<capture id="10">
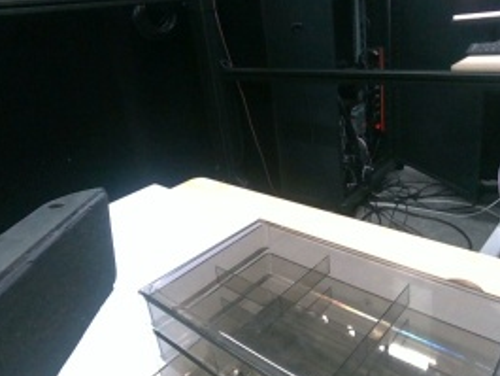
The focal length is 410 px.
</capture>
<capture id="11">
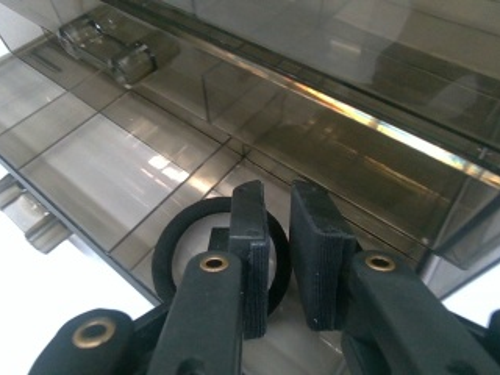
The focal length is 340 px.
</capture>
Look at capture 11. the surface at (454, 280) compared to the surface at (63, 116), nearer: the surface at (454, 280)
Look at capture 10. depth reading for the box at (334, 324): 0.30 metres
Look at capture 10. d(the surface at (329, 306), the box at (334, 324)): 0.02 metres
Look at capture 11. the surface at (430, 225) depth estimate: 0.08 metres
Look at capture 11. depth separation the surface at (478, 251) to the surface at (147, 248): 0.05 metres
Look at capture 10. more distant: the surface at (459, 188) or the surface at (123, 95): the surface at (459, 188)
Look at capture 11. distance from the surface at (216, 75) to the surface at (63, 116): 0.11 metres
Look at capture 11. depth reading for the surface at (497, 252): 0.07 metres
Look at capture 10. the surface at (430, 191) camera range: 2.18 metres
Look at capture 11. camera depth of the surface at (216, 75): 0.09 metres
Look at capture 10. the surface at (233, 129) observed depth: 1.77 metres
